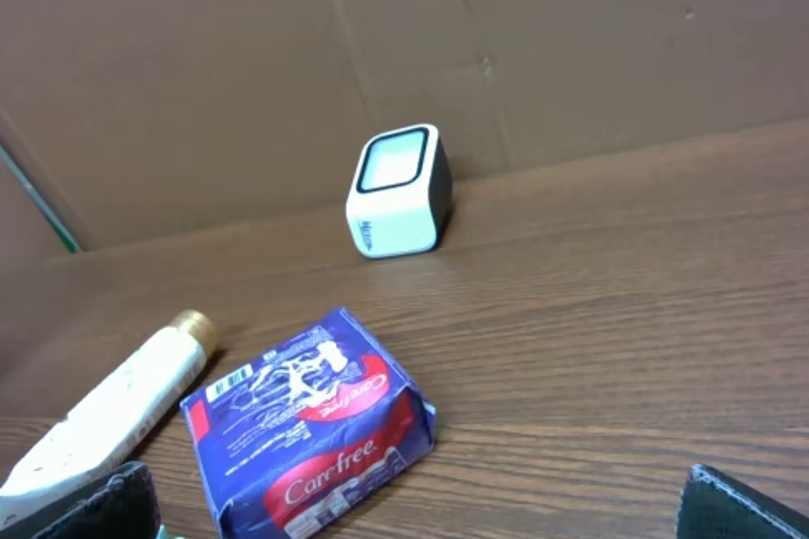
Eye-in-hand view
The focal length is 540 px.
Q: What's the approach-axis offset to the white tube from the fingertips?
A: Still 23.2cm.
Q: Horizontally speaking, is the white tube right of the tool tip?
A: No.
